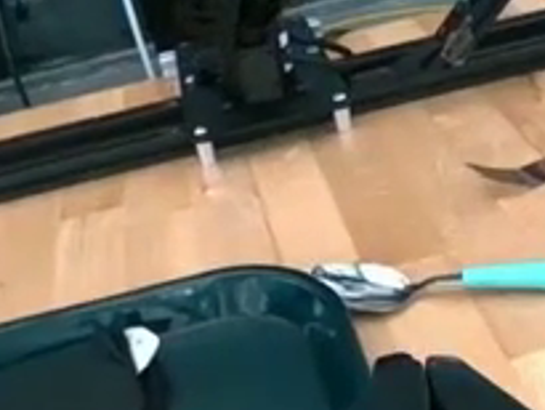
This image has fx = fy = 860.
measured depth of the surface at <394, 214>:
55 cm.
depth reading for the surface at <354, 270>:
49 cm.
the surface at <525, 177> depth (from camera):
55 cm.
range delta the surface at <471, 51> minus the surface at <245, 312>:
21 cm.
the surface at <123, 235> depth:
59 cm.
depth at the surface at <59, 193>:
66 cm.
